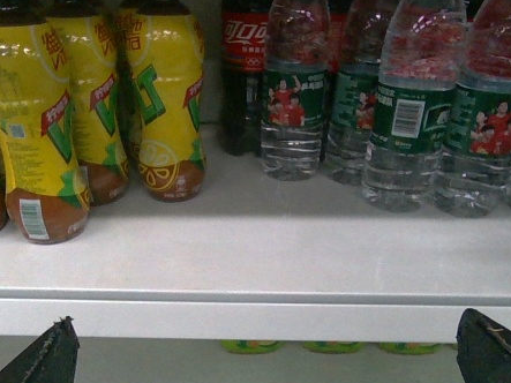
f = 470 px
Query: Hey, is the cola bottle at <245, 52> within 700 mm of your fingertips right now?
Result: Yes
